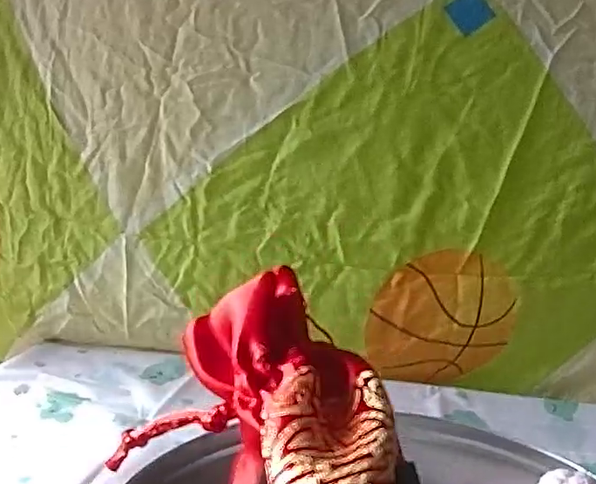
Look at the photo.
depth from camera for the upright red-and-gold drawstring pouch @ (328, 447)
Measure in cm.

10.0

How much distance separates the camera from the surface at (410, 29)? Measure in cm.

45.2

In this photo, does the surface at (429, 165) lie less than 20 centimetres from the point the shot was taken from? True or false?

False

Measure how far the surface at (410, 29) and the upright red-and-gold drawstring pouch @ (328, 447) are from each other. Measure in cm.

43.5

